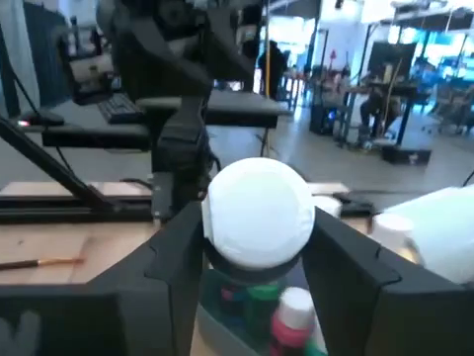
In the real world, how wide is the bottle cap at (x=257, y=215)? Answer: 3.0 centimeters.
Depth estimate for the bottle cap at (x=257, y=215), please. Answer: 8.6 centimeters.
